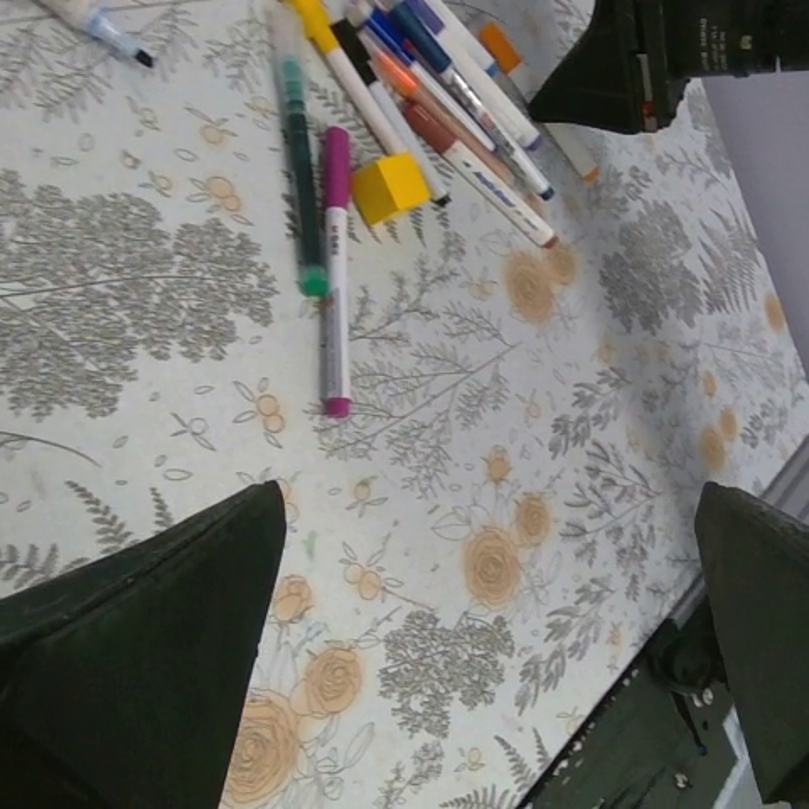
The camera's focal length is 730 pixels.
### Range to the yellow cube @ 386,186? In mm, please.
346 millimetres

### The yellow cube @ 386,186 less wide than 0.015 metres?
No

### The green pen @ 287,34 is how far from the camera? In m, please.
0.351 metres

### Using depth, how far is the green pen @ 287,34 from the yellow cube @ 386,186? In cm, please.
9.1 centimetres

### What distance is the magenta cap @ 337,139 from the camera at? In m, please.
0.348 metres

